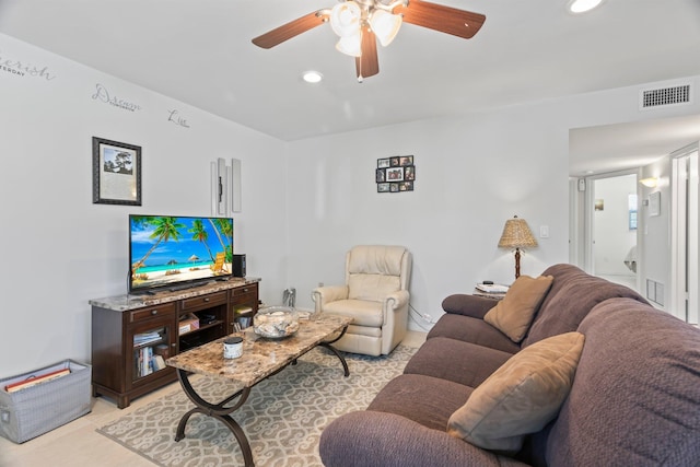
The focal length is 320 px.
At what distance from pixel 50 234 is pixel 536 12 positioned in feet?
11.2

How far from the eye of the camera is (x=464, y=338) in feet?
7.05

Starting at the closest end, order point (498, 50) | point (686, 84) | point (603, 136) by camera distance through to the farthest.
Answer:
point (498, 50) → point (686, 84) → point (603, 136)

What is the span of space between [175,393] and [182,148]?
2.18 metres

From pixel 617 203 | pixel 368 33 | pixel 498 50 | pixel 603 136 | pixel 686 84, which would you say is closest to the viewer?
pixel 368 33

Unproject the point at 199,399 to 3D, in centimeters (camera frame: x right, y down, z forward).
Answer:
(-82, 91, 177)

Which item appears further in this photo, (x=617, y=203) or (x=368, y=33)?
(x=617, y=203)

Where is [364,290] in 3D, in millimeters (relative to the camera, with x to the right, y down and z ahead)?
(159, 614, 3494)

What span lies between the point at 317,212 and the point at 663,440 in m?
3.94

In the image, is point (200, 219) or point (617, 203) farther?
point (617, 203)

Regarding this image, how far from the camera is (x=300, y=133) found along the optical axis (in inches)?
165

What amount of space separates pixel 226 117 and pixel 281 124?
23.6 inches

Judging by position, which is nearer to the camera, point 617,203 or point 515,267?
point 515,267

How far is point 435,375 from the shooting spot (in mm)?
1654

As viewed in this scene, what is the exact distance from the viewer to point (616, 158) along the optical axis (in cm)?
434

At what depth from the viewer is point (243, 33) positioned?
2031 mm

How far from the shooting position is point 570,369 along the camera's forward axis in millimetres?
935

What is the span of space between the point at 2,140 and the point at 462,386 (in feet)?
10.0

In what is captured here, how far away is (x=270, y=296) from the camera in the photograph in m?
4.23

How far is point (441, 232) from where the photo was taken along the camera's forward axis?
3.62 metres

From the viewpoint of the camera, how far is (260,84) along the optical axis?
9.10ft

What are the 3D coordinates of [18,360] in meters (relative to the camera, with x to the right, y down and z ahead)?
(-2.15, 0.82, 2.09)

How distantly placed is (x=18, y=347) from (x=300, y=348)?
1.86m
